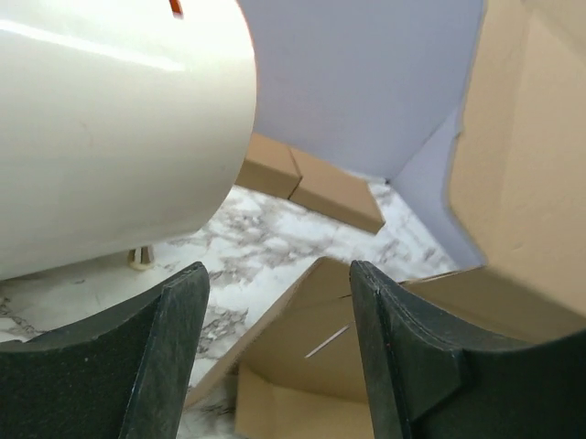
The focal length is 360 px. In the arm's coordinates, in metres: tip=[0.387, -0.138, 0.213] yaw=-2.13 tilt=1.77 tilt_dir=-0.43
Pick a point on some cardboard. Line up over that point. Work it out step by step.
Cardboard: at (277, 169)
Where the gripper would land: below the image
Error right in the image ≈ 0.065 m
Error up in the image ≈ 0.383 m
Image right, in the arm's axes = (cos(yaw), sin(yaw)) = (cos(-2.13), sin(-2.13)) = (-0.531, -0.848)
Image up, in the arm's axes = (-sin(yaw), cos(yaw)) = (0.848, -0.531)
Move = error right * image right + error up * image up = 0.065 * (-0.531, -0.848) + 0.383 * (0.848, -0.531) = (0.290, -0.258) m
Target = tip + move = (0.387, -0.138) + (0.290, -0.258) = (0.677, -0.396) m
Length of the move = sqrt(0.290^2 + (-0.258)^2) = 0.388 m
Lined up already (within 0.02 m)? 0.388 >= 0.02, so no
